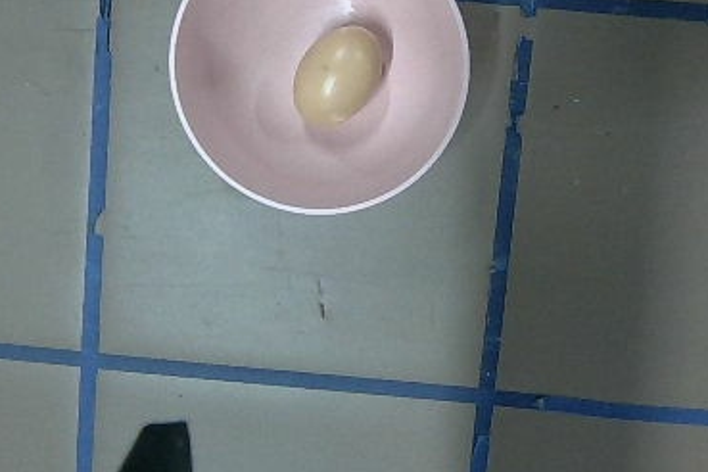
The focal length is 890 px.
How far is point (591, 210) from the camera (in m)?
0.513
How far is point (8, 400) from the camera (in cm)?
54.0
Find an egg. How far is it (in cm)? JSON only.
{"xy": [340, 71], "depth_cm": 46.5}
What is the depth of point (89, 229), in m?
0.524
